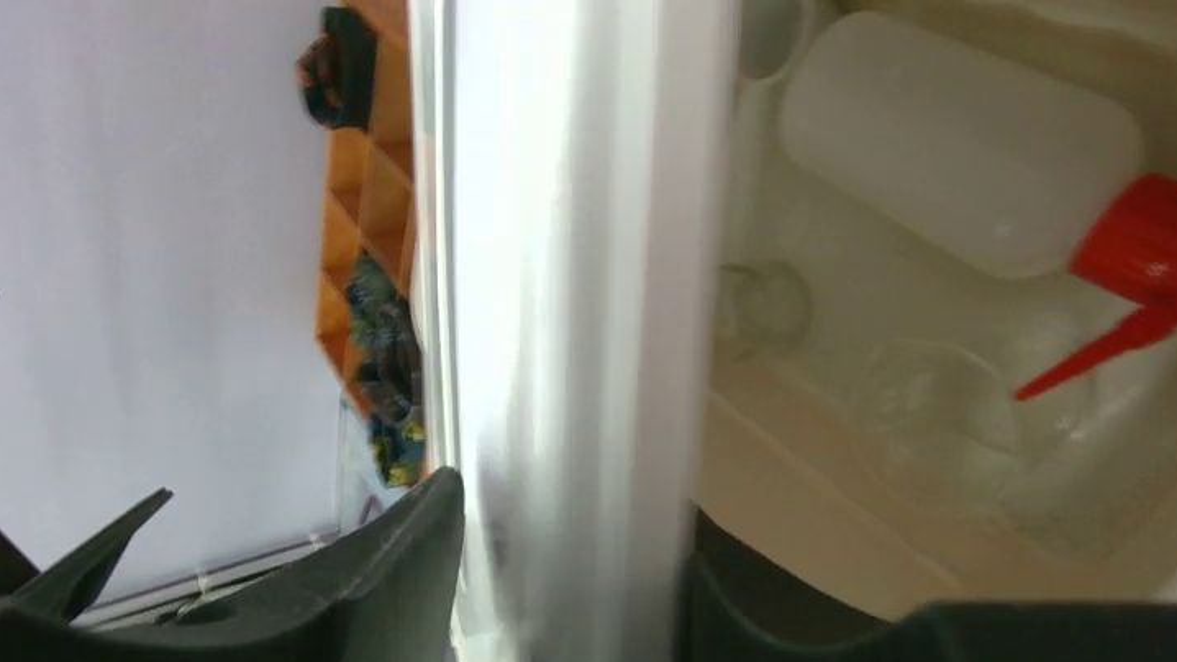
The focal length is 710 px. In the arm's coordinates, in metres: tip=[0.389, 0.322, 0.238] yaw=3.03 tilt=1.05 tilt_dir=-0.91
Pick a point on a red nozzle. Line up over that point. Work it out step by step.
Red nozzle: pixel (1171, 249)
Going straight down, the gripper lands at: (973, 375)
Error right in the picture: about 0.065 m
Error up in the picture: about 0.050 m
Picture right, in the arm's axes = (cos(yaw), sin(yaw)) = (cos(3.03), sin(3.03)) = (-0.994, 0.111)
Picture up, in the arm's axes = (-sin(yaw), cos(yaw)) = (-0.111, -0.994)
Move = error right * picture right + error up * picture up = 0.065 * (-0.994, 0.111) + 0.050 * (-0.111, -0.994) = (-0.070, -0.042) m
Goal = tip + move = (0.389, 0.322) + (-0.070, -0.042) = (0.319, 0.280) m
Distance to move = sqrt((-0.070)^2 + (-0.042)^2) = 0.082 m
Already lined up (within 0.02 m)? 0.082 >= 0.02, so no
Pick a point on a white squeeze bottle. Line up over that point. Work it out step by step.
White squeeze bottle: pixel (977, 148)
Going straight down, the gripper lands at: (973, 375)
Error right in the picture: about 0.014 m
Error up in the picture: about 0.080 m
Picture right, in the arm's axes = (cos(yaw), sin(yaw)) = (cos(3.03), sin(3.03)) = (-0.994, 0.111)
Picture up, in the arm's axes = (-sin(yaw), cos(yaw)) = (-0.111, -0.994)
Move = error right * picture right + error up * picture up = 0.014 * (-0.994, 0.111) + 0.080 * (-0.111, -0.994) = (-0.023, -0.078) m
Goal = tip + move = (0.389, 0.322) + (-0.023, -0.078) = (0.366, 0.244) m
Distance to move = sqrt((-0.023)^2 + (-0.078)^2) = 0.081 m
Already lined up (within 0.02 m)? 0.081 >= 0.02, so no
